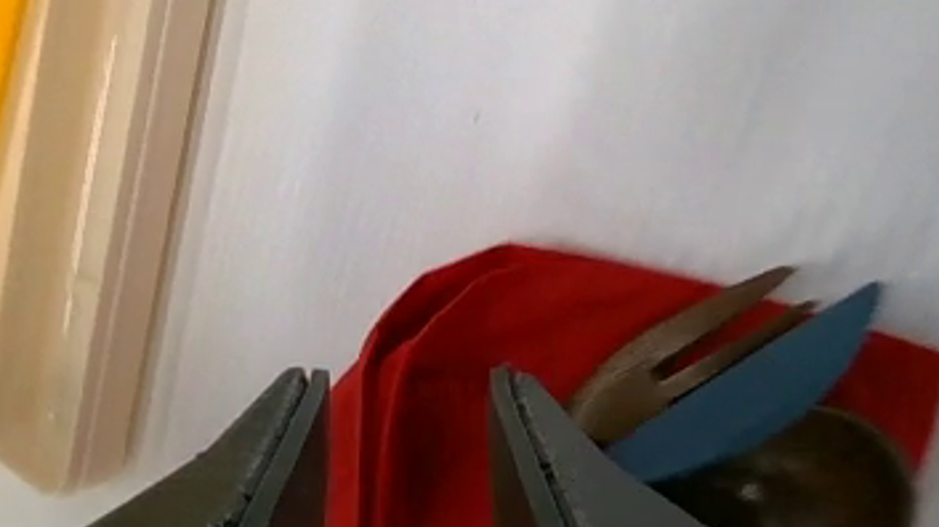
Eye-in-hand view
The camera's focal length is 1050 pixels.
the brownish wooden utensil at x=650, y=373 less than 30 mm from the end effector fingertips
[A] No
[B] Yes

A

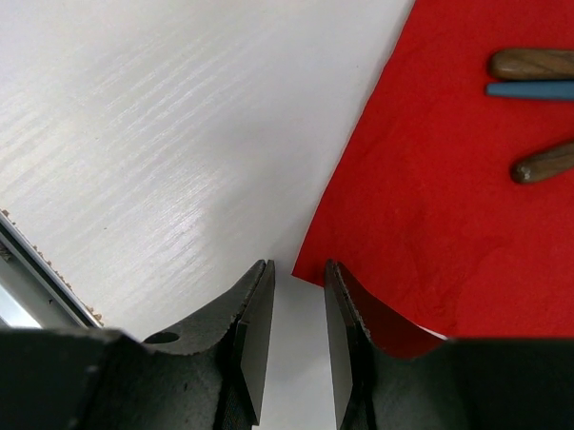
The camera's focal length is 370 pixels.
the brown utensil at x=517, y=64 less than 200 mm from the end effector fingertips
[A] Yes
[B] No

A

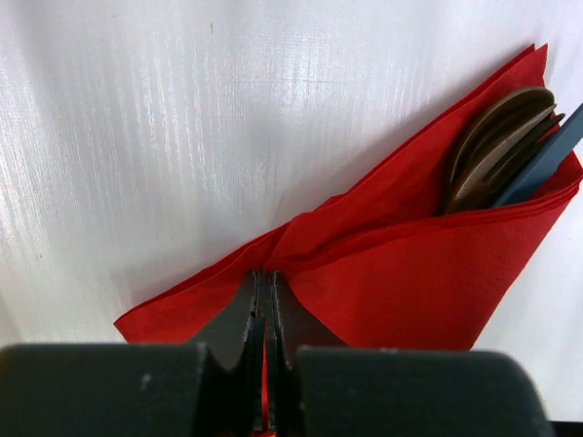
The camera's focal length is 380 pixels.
the blue serrated knife at x=542, y=166 less than 52 mm from the end effector fingertips
[A] No
[B] Yes

A

